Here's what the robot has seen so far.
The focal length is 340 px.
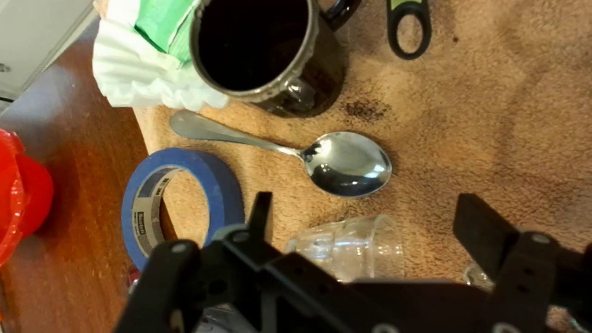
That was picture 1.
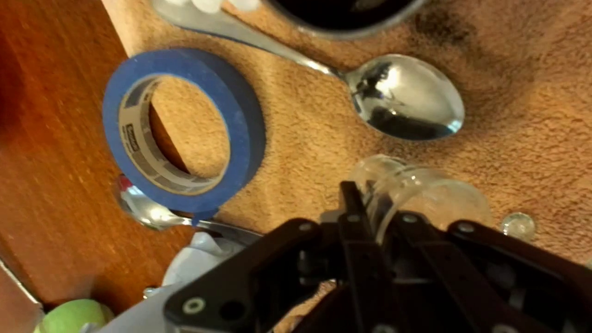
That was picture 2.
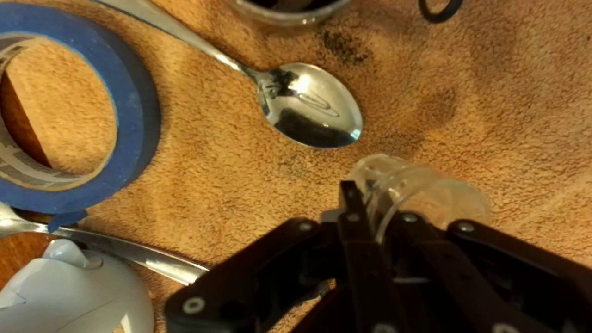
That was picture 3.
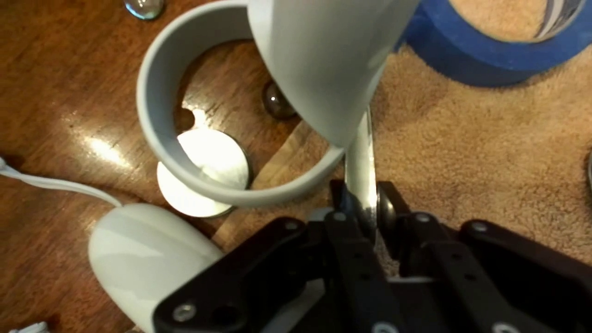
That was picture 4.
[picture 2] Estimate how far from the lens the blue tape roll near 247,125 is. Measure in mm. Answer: 202 mm.
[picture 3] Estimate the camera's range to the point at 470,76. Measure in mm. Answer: 211 mm.
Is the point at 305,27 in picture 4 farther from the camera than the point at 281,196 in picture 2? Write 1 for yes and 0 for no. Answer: 0
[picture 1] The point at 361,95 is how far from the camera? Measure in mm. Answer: 240 mm.
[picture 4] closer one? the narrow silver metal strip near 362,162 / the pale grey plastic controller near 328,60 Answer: The pale grey plastic controller.
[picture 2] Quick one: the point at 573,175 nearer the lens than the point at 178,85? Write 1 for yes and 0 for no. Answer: 1
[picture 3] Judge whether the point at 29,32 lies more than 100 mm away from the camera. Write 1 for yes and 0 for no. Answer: 1
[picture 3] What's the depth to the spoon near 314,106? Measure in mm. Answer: 194 mm.
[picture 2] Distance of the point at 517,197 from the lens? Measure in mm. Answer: 200 mm.
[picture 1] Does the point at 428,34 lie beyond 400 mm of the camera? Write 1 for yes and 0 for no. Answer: 0
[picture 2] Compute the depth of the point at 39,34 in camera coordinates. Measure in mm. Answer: 251 mm.
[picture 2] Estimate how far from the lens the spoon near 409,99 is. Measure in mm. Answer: 182 mm.
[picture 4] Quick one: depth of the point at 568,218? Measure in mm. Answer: 190 mm.
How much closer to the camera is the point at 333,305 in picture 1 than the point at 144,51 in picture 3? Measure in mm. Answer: 117 mm.
